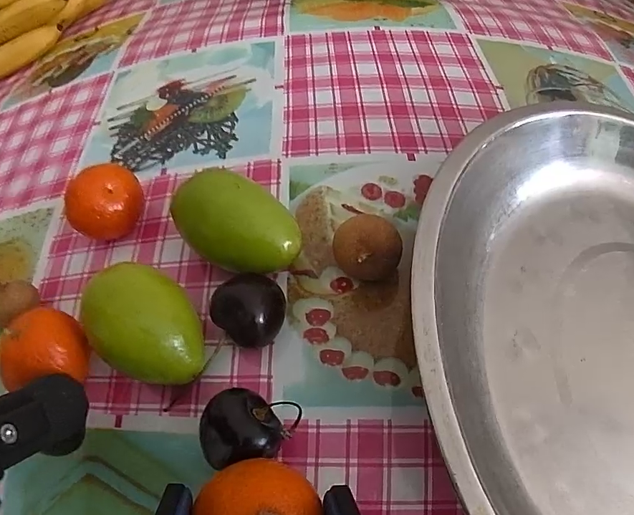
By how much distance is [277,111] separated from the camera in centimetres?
23.4

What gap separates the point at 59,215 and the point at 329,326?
16.4 centimetres

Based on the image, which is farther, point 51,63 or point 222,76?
point 51,63

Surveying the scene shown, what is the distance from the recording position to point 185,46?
0.288 m

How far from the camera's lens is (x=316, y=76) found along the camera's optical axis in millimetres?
248

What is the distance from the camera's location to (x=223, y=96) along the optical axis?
0.815ft

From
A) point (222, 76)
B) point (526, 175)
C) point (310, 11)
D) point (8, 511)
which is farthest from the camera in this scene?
point (310, 11)

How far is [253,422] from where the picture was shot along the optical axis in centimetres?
12.6

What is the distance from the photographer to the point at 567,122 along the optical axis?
0.585ft

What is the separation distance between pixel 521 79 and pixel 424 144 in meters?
0.101

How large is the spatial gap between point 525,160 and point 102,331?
0.185 m

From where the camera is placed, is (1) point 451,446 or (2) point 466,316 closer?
(1) point 451,446

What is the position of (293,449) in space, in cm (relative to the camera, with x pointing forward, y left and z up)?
(13.9, 0.7, -6.5)

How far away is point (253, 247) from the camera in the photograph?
0.156m

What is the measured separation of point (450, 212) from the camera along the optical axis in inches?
5.95

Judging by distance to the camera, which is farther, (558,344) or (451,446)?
(558,344)

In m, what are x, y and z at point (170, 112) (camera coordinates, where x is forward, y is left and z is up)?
(0.248, 0.083, 0.092)

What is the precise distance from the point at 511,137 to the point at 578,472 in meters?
0.133

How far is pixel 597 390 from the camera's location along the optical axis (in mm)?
142

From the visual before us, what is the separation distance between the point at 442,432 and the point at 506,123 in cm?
13.1

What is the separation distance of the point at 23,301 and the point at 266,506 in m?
0.146

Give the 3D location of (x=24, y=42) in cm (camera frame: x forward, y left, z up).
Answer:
(32.7, 26.2, 23.6)

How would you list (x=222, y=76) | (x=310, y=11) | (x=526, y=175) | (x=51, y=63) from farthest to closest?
(x=51, y=63), (x=310, y=11), (x=222, y=76), (x=526, y=175)
